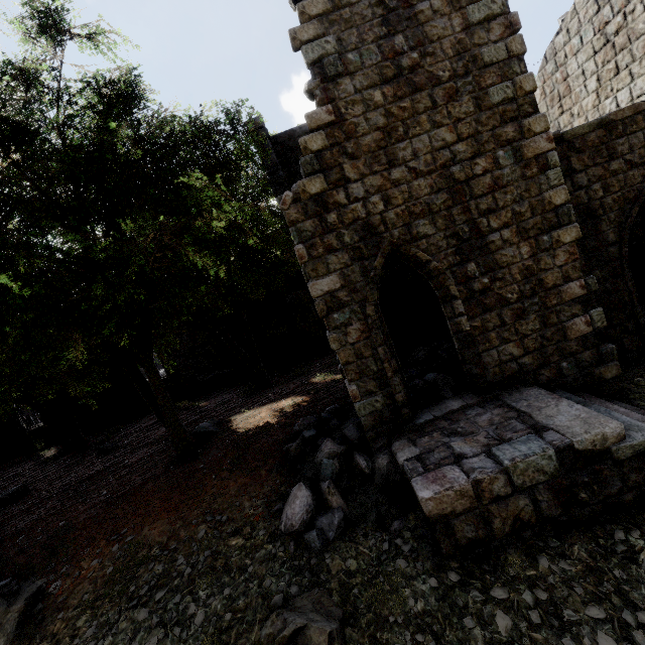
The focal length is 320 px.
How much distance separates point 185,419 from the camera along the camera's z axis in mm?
15414

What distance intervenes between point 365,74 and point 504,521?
8.87 meters

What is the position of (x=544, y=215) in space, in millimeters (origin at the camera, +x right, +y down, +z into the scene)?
(4934, -2383, 7160)

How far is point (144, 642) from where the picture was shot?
213 inches

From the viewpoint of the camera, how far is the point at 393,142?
6934 mm

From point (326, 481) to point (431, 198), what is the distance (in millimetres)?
6516

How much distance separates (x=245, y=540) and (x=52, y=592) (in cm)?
420

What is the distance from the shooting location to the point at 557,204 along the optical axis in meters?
7.09

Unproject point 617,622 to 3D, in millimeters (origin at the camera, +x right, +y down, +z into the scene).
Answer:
(3724, 3788, 4074)

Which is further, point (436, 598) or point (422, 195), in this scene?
point (422, 195)

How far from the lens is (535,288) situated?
7.30 m

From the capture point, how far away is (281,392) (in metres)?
14.5

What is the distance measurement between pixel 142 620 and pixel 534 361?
9397 mm

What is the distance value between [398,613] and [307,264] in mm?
6262

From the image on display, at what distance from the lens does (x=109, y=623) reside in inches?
231

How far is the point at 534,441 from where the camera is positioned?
17.7 feet

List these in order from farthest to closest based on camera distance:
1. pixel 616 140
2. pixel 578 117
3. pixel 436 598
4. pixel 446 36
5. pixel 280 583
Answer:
pixel 578 117 > pixel 616 140 > pixel 446 36 > pixel 280 583 > pixel 436 598

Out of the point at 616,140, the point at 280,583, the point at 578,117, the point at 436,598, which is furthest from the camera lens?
the point at 578,117

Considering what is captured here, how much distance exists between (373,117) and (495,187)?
10.1 ft

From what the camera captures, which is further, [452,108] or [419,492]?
[452,108]

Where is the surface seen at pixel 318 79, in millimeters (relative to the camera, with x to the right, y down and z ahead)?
(-74, -5100, 6758)

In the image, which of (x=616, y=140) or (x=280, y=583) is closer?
(x=280, y=583)

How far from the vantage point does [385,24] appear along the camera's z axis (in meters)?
6.72
